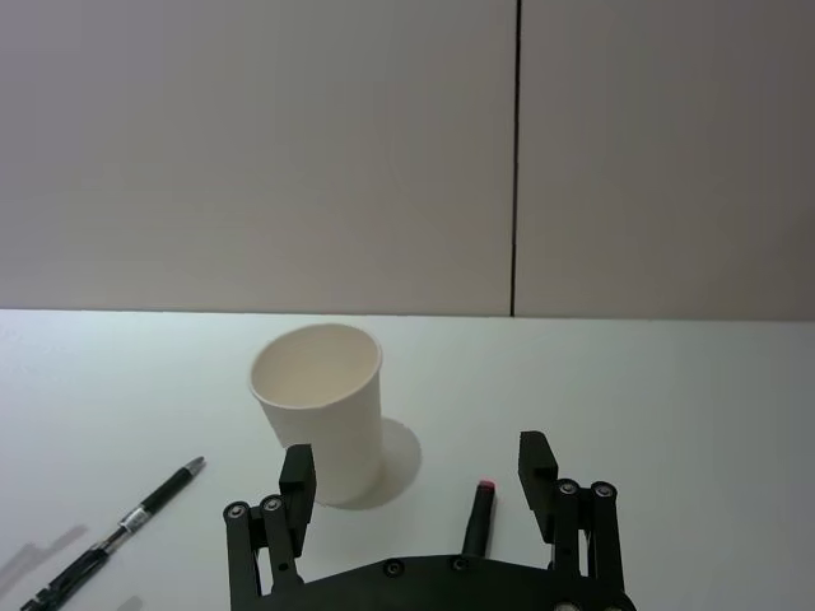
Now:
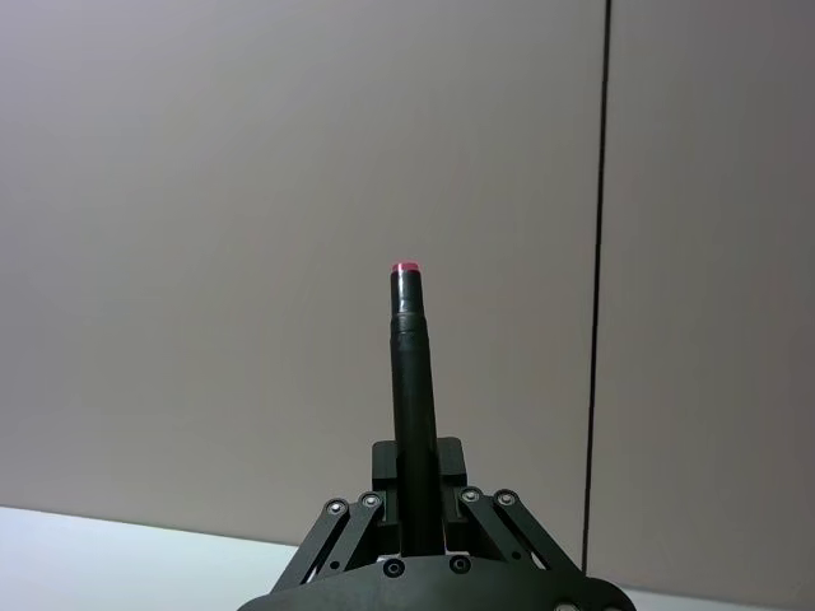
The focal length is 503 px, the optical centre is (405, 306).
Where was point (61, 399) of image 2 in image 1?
[24, 209]
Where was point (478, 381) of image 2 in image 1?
[411, 149]
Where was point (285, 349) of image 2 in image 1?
[227, 136]
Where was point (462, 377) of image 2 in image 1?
[396, 146]
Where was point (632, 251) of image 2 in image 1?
out of view
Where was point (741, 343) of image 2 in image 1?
[649, 87]
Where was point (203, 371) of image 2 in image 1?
[152, 167]
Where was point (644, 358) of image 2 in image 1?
[561, 111]
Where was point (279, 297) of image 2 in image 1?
[209, 81]
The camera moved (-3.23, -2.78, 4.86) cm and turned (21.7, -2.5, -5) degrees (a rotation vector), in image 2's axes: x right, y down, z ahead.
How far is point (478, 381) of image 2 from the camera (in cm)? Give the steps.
Match in image 1: (411, 149)
Lens distortion: small
Corrected for the turn = (411, 149) rotated by (-21.7, 2.5, 5) degrees = (437, 346)
Shift in x = 437 - 478 = -41 px
Pixels from centre = 437 - 405 = 32 px
Depth = (focal length * move right - pixels from centre * move ahead) / shift = (503 * (-3.23) - 32 * 4.86) / (-41) = (-1624.69 - 155.52) / (-41) = -1780.21 / (-41) = 43.4 cm
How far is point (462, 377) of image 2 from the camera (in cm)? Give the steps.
Match in image 1: (396, 146)
Lens distortion: small
Corrected for the turn = (396, 146) rotated by (-21.7, 2.5, 5) degrees = (423, 342)
Shift in x = 423 - 462 = -39 px
Pixels from centre = 423 - 405 = 18 px
Depth = (focal length * move right - pixels from centre * move ahead) / shift = (503 * (-3.23) - 18 * 4.86) / (-39) = (-1624.69 - 87.48) / (-39) = -1712.17 / (-39) = 43.9 cm
